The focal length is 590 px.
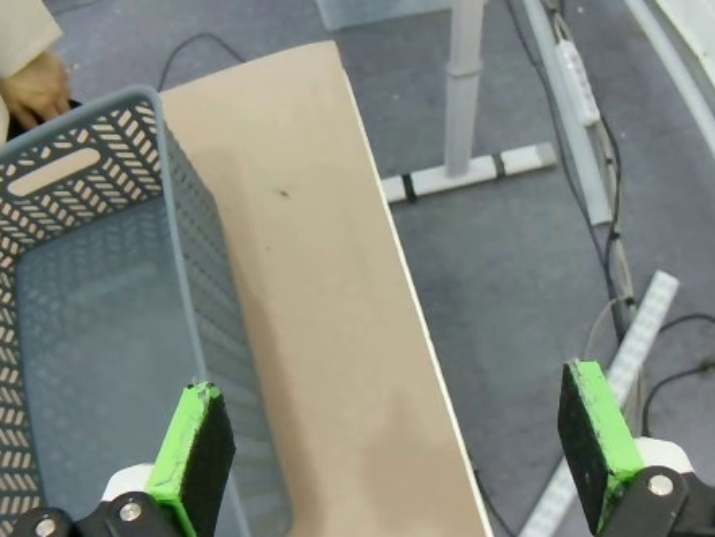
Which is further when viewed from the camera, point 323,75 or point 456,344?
point 456,344

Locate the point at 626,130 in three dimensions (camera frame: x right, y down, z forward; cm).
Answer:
(69.5, -36.0, 139.7)

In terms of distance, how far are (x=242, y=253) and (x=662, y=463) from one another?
0.38m

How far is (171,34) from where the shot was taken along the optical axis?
169.2 cm

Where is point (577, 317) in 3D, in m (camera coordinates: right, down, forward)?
(0.497, 0.112, 1.273)

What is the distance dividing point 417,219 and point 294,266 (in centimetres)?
98.9

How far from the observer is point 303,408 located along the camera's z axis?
40.2cm

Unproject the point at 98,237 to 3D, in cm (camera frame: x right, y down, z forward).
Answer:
(-21.8, -2.5, 46.5)

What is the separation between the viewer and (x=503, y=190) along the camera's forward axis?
1394 millimetres

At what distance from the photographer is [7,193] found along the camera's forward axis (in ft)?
1.30

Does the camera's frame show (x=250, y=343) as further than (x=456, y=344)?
No

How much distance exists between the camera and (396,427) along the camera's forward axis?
1.277 feet

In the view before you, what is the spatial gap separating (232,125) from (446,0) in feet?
4.26

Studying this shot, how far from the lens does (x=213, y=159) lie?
47.6cm

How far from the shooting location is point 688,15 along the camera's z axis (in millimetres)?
1339

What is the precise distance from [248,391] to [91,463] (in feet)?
0.51

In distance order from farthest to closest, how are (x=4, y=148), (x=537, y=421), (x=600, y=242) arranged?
(x=600, y=242) > (x=537, y=421) > (x=4, y=148)

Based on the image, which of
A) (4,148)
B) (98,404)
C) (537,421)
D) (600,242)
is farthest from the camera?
(600,242)

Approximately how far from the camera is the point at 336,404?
400mm

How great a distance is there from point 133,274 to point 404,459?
251 millimetres

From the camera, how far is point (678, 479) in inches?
3.34

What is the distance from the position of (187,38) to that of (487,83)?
0.92 metres
